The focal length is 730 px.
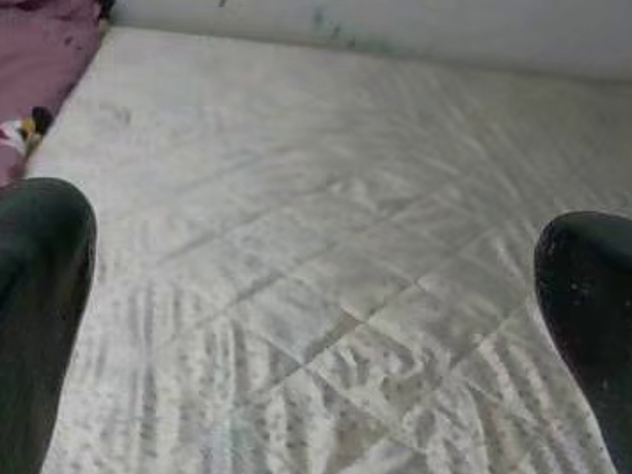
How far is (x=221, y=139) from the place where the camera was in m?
0.958

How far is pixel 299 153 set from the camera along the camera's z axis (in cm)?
96.3

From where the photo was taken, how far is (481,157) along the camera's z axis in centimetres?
105.3

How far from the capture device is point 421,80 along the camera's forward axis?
1.280m

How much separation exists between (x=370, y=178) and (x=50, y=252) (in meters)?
0.867

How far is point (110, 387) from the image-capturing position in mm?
578

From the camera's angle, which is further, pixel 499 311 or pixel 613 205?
pixel 613 205

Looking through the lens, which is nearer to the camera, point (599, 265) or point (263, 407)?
point (599, 265)

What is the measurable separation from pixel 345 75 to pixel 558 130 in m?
0.362

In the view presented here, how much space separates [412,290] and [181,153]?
0.349m

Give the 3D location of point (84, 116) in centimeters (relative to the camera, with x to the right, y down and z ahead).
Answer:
(-31.1, -16.2, 94.3)

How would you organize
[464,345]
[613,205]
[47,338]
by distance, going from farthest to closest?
[613,205]
[464,345]
[47,338]

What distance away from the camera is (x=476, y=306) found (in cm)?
75.3

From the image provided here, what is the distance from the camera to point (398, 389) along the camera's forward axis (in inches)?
25.00

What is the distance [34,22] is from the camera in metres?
1.088

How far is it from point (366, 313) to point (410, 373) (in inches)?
3.20

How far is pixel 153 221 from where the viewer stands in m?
0.775

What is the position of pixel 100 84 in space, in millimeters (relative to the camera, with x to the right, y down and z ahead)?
(-318, -224, 1034)

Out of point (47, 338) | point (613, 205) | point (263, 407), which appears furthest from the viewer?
point (613, 205)

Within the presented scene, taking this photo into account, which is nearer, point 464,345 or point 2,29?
point 464,345

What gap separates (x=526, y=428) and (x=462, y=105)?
699 millimetres

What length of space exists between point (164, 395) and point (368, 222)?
1.159 feet

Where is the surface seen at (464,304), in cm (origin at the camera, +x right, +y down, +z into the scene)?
(15.0, 6.8, 74.9)
